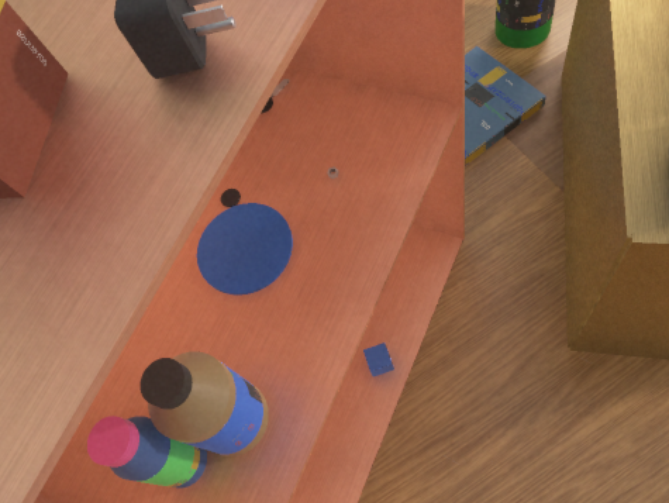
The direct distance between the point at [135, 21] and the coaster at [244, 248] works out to 0.340 m.
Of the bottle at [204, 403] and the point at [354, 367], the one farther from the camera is the point at [354, 367].
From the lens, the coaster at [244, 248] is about 0.548 m away.
